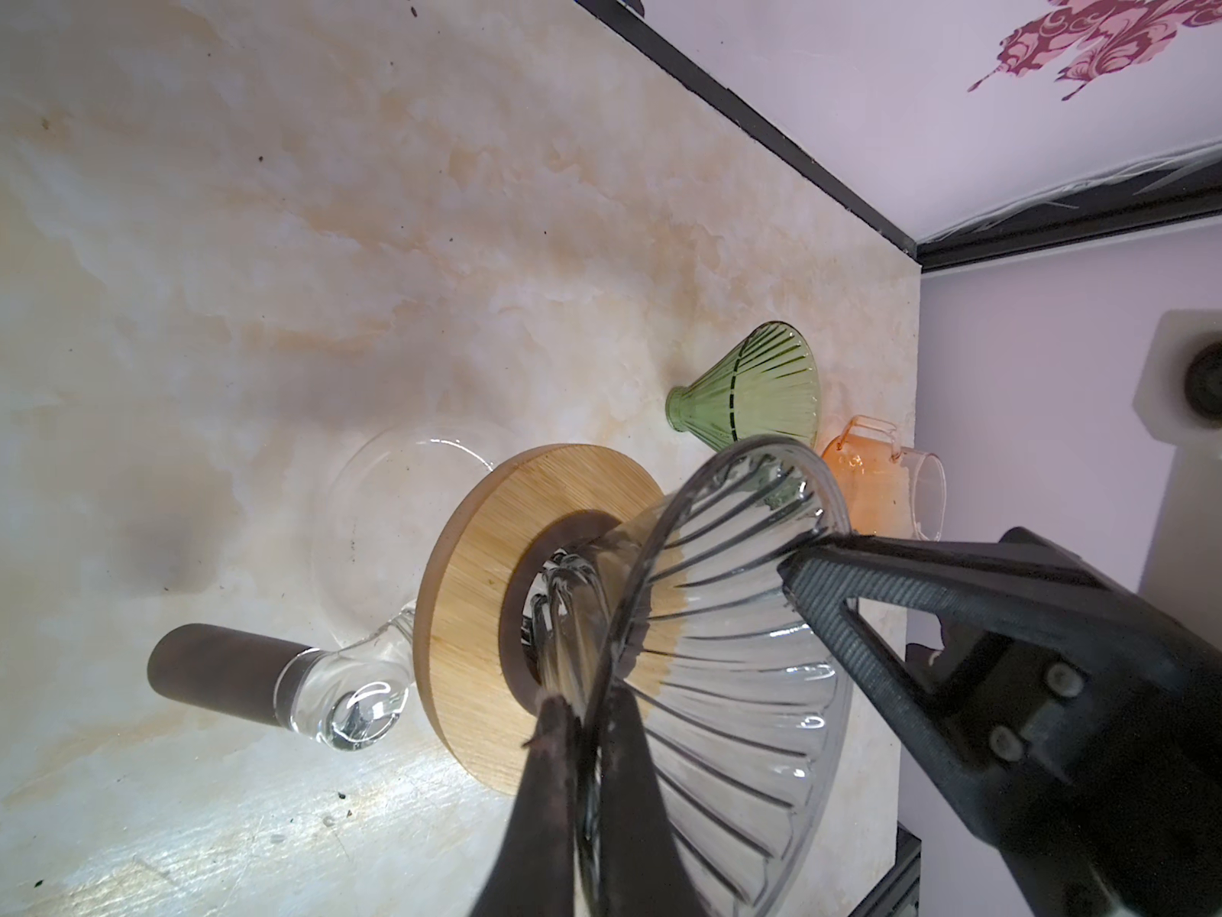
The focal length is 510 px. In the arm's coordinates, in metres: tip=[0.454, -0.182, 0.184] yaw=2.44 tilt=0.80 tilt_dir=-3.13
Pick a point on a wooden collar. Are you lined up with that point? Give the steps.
Wooden collar: at (489, 571)
Going straight down, the gripper lands at: (458, 650)
Error right in the image ≈ 0.009 m
Error up in the image ≈ 0.018 m
Image right, in the arm's axes = (cos(yaw), sin(yaw)) = (cos(2.44), sin(2.44)) = (-0.764, 0.645)
Image up, in the arm's axes = (-sin(yaw), cos(yaw)) = (-0.645, -0.764)
Move = error right × image right + error up × image up = 0.009 × (-0.764, 0.645) + 0.018 × (-0.645, -0.764) = (-0.018, -0.008) m
Goal = tip + move = (0.454, -0.182) + (-0.018, -0.008) = (0.436, -0.190) m
Length of the move = √((-0.018)² + (-0.008)²) = 0.01970 m
Lined up (within 0.02 m)? 0.01970 < 0.02, so yes
